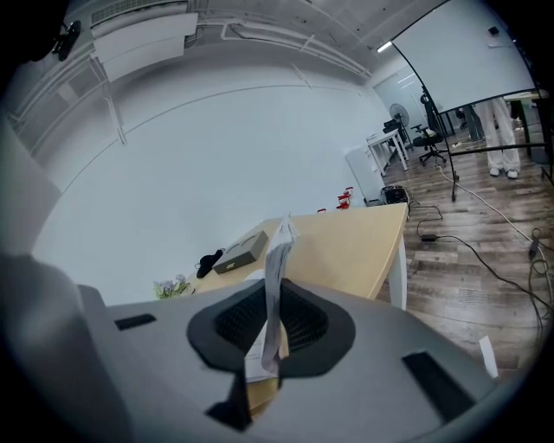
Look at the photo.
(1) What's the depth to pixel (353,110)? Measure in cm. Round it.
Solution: 220 centimeters
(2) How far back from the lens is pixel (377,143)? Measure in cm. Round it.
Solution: 208 centimeters
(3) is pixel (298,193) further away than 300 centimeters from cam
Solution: no
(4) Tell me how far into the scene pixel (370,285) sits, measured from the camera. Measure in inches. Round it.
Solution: 6 inches
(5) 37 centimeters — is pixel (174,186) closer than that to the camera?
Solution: no
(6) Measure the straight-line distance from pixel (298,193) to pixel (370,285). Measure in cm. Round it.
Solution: 123 centimeters
